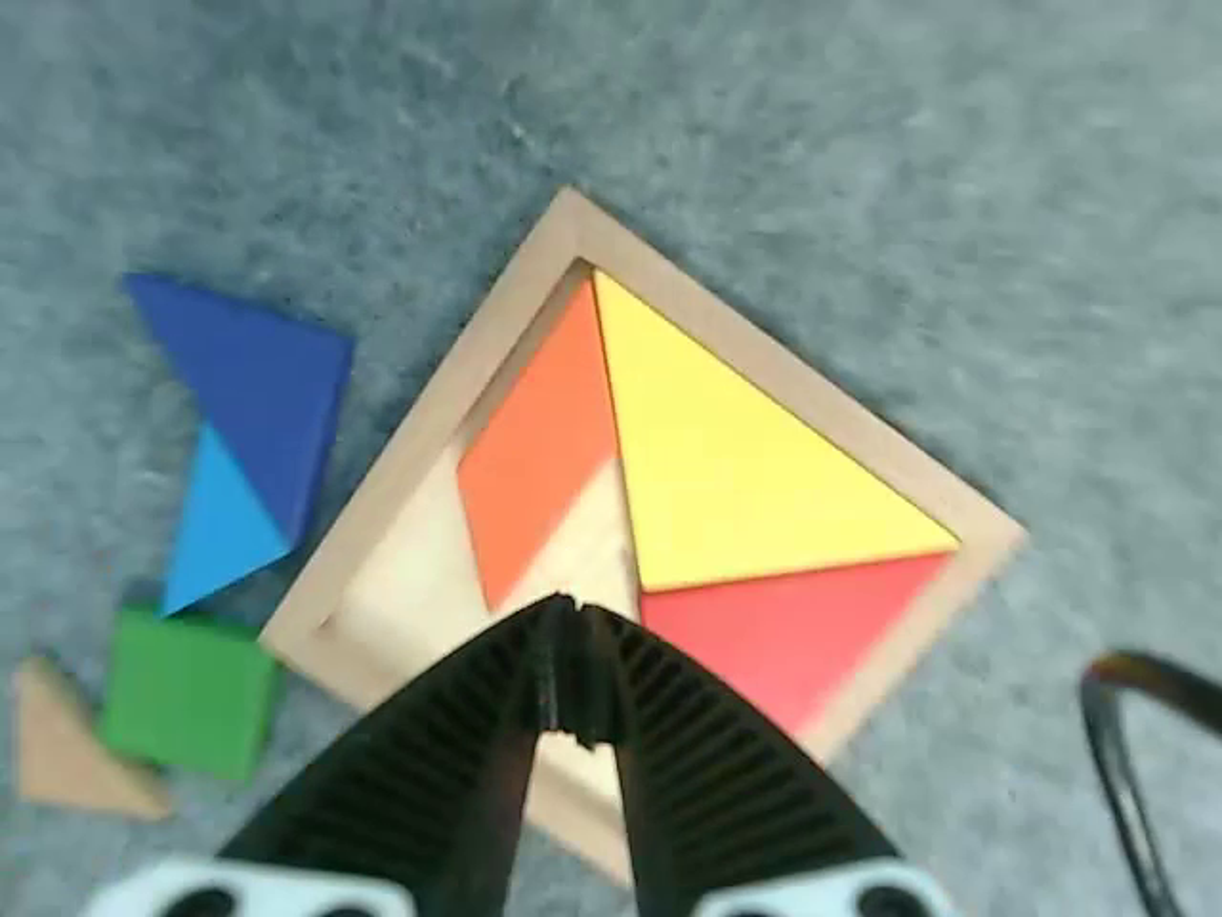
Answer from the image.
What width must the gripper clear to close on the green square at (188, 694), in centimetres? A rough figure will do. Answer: Roughly 4 cm.
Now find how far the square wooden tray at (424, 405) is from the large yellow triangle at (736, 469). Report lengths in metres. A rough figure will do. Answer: Roughly 0.07 m.
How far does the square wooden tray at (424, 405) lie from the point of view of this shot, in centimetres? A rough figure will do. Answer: Roughly 18 cm.
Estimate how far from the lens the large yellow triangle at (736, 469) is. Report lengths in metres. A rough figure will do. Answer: Roughly 0.18 m.
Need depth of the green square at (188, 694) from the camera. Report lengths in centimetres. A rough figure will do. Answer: Roughly 20 cm.
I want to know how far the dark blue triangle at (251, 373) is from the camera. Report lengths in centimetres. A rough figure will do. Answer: Roughly 18 cm.
